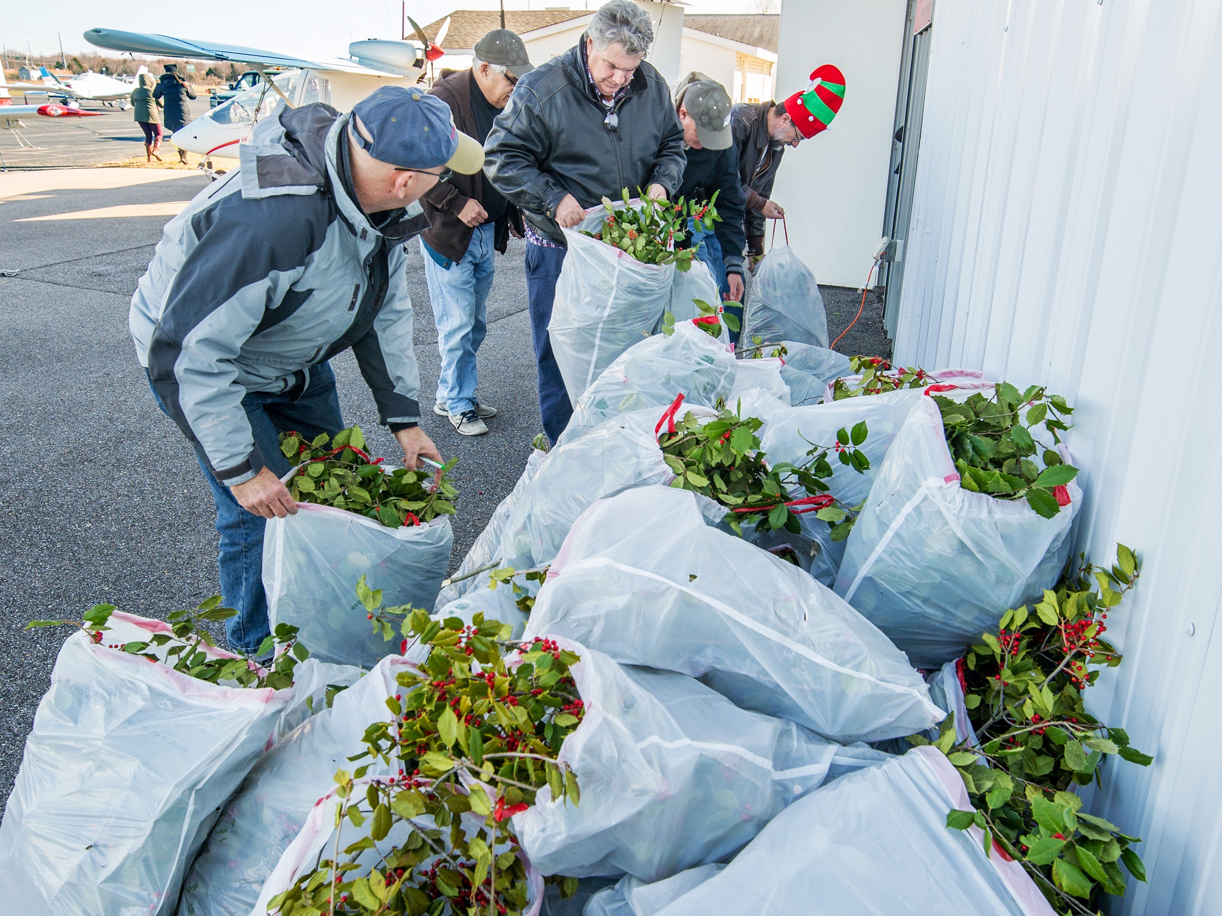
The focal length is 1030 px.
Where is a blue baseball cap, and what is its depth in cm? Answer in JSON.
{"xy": [415, 131], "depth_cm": 199.5}
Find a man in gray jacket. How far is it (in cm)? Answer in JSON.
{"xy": [291, 307], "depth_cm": 209.3}
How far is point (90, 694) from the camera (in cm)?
165.8
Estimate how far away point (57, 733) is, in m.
1.624
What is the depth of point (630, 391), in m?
2.510
